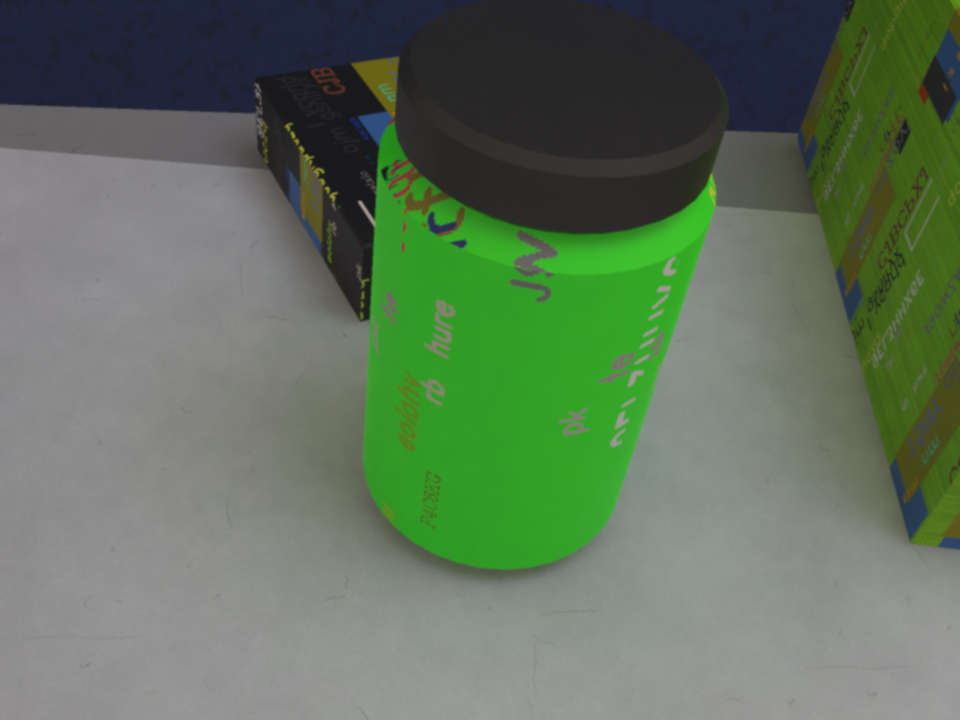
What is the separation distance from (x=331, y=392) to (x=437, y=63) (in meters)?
0.119

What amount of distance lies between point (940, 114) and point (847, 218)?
0.201ft

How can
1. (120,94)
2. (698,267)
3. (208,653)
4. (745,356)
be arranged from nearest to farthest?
1. (208,653)
2. (745,356)
3. (698,267)
4. (120,94)

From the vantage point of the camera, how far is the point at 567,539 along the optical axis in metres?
0.236

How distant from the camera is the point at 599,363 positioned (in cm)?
19.3

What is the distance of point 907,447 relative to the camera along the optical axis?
0.271 m

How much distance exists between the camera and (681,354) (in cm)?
30.4

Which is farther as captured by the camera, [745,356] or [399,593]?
[745,356]

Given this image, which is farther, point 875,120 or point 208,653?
point 875,120

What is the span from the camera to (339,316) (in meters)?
0.299

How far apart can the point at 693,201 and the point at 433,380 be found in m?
0.060

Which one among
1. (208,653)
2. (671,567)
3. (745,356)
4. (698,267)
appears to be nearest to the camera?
(208,653)

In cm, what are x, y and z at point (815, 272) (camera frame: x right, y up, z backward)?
(11.0, 2.9, -33.9)

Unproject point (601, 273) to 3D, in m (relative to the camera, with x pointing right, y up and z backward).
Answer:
(0.021, 0.015, -0.176)

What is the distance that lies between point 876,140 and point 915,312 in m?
0.069

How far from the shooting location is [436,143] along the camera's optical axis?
0.172m

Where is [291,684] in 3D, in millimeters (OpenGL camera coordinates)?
(-40, -68, -218)

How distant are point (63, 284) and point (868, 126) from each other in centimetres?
24.8

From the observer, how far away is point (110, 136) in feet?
1.156

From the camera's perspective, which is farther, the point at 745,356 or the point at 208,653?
the point at 745,356

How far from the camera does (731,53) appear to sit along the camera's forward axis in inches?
25.79

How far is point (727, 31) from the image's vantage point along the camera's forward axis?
2.112ft

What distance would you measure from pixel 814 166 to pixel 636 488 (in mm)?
168
